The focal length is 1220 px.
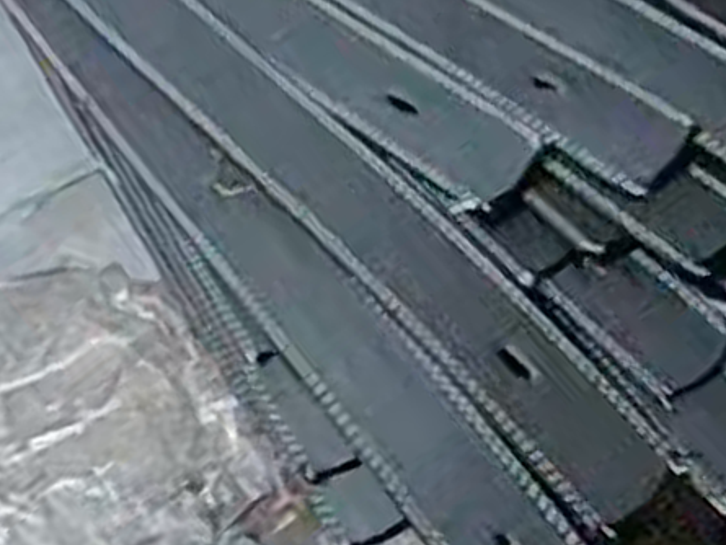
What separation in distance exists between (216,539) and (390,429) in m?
0.06

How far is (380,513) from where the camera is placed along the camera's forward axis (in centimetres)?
33.1

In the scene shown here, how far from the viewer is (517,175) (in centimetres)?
37.3

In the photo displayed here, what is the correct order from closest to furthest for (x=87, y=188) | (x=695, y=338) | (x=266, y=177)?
(x=695, y=338)
(x=266, y=177)
(x=87, y=188)

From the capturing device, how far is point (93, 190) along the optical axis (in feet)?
1.43

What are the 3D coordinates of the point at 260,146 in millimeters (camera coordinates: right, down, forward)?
(-33, -41, 399)

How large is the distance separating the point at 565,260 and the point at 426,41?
0.318ft

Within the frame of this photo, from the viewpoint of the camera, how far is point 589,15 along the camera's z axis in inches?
15.60

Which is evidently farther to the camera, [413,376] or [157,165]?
[157,165]

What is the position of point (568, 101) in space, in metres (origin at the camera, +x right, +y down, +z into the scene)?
(0.065, -0.054, 0.380)

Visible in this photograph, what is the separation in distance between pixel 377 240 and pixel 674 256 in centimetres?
8.8

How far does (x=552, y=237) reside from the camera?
0.37m

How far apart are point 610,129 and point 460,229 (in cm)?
5.7

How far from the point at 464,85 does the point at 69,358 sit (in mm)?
152

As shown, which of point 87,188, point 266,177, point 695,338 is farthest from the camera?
point 87,188

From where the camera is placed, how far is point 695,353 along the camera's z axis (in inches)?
13.45

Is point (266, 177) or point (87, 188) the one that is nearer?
point (266, 177)

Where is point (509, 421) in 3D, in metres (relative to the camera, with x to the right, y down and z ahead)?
(0.040, 0.041, 0.333)

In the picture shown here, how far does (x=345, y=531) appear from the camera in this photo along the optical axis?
0.33m

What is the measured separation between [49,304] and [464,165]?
143 mm

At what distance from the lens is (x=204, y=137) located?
0.41 m

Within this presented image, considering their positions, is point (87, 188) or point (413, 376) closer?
point (413, 376)

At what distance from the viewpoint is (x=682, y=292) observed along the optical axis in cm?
35.3
